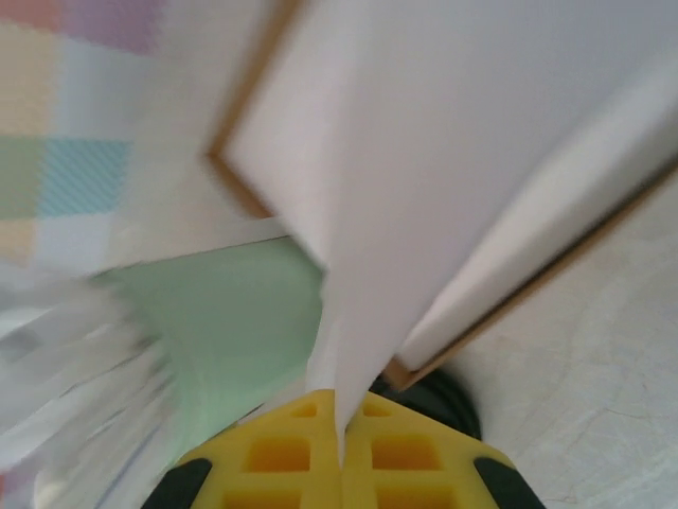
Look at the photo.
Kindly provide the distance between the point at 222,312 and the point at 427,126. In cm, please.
Roughly 14.5 centimetres in a straight line.

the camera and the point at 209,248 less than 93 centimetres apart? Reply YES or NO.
YES

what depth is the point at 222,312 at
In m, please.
0.214 metres, roughly.

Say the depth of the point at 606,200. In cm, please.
Somewhere near 17.4 centimetres.

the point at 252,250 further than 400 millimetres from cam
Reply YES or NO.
NO

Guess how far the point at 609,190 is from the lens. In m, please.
It's 0.173 metres away.

